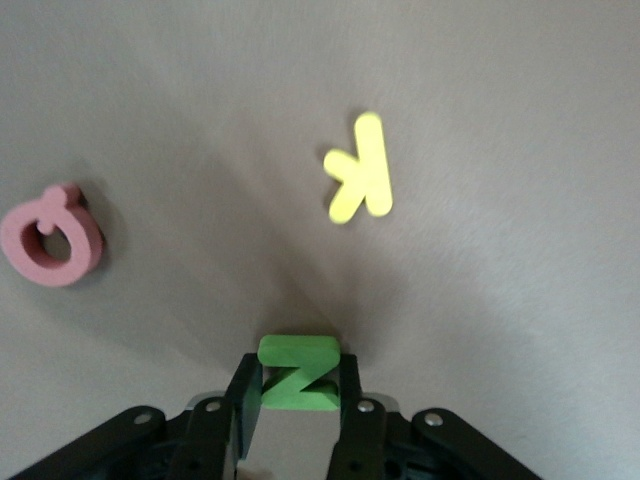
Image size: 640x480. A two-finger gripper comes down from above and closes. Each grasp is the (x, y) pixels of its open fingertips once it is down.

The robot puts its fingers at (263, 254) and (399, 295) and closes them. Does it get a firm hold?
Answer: No

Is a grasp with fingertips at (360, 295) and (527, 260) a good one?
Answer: No

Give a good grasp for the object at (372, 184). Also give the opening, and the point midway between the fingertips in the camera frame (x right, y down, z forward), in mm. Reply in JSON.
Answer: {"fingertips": [[295, 179], [417, 157]], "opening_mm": 43, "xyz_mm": [11, -26, 135]}

